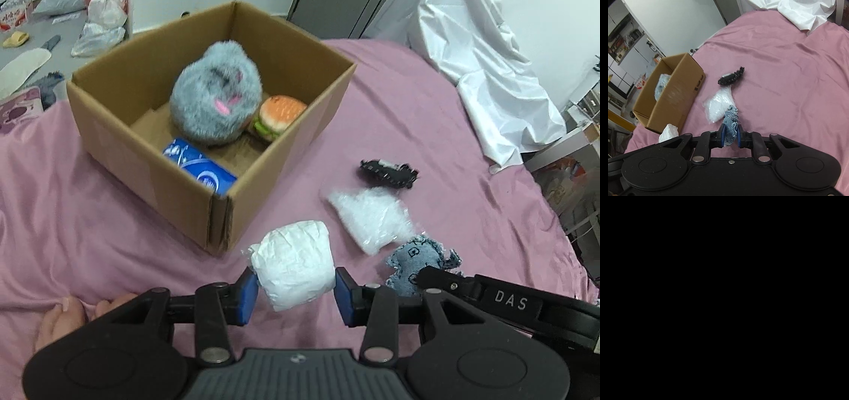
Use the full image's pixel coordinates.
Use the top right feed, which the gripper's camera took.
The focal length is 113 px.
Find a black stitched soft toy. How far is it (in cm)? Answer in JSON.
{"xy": [730, 77], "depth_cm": 23.3}
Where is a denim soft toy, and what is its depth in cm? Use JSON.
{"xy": [730, 125], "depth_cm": 13.1}
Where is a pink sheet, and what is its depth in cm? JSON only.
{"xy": [789, 90], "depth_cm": 18.7}
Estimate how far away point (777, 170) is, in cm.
4.5
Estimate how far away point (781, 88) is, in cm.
19.6
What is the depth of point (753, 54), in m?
0.271
